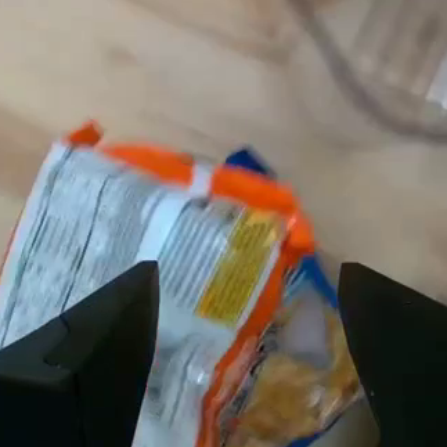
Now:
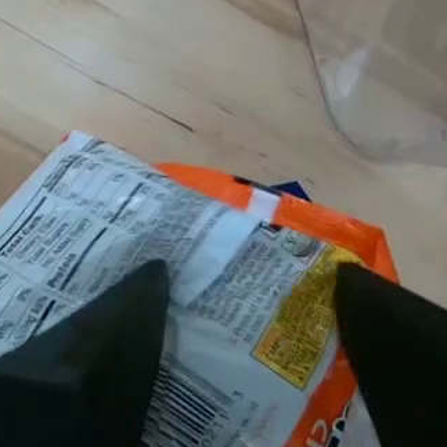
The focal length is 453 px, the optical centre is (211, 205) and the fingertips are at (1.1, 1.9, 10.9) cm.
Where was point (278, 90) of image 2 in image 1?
[265, 103]
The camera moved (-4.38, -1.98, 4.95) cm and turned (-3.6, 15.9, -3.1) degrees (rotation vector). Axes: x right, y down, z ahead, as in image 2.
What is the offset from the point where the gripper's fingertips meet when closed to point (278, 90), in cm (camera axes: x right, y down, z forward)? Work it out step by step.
Same point in image 1: (265, 103)
Lens distortion: small
With the camera's turn undone = (265, 103) rotated by (3.6, -15.9, 3.1) degrees = (145, 72)
Shift in x = 145 − 278 = -133 px
Pixels from centre = 145 − 211 = -66 px
Depth = (focal length × move right − pixels from centre × move ahead) ÷ shift = (453 × (-4.38) − (-66) × 4.95) ÷ (-133) = (-1984.14 − (-326.7)) ÷ (-133) = -1657.44 ÷ (-133) = 12.5 cm
Right of the camera = (x − centre x) × depth ÷ focal length = (278 − 211) × 12.5 ÷ 453 = 1.8 cm
Down from the camera = (y − centre y) × depth ÷ focal length = (90 − 205) × 12.5 ÷ 453 = -3.2 cm
From the fingertips = (right, down, depth) − fingertips = (1.8, -3.2, 12.5) − (1.1, 1.9, 10.9) = (0.7, -5.1, 1.6) cm
Between the fingers? no
